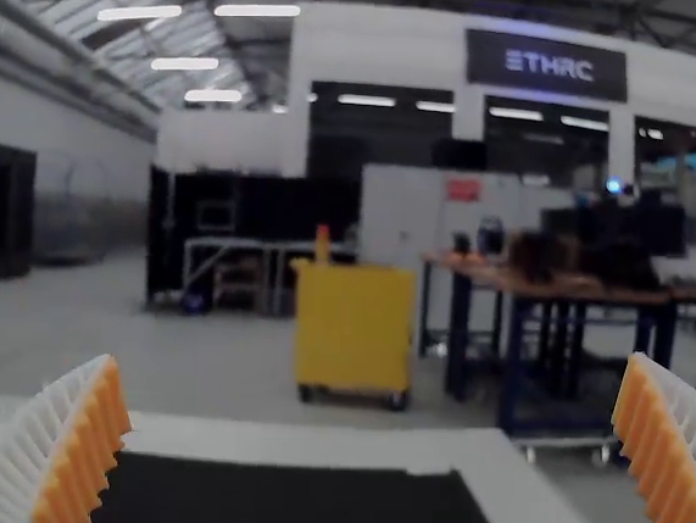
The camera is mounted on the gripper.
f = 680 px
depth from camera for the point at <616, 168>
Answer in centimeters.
700
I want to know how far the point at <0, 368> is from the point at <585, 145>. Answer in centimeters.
624
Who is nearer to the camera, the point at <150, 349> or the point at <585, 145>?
point at <150, 349>
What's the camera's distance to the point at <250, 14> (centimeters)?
853
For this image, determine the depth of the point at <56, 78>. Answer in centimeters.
801
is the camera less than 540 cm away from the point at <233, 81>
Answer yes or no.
No.
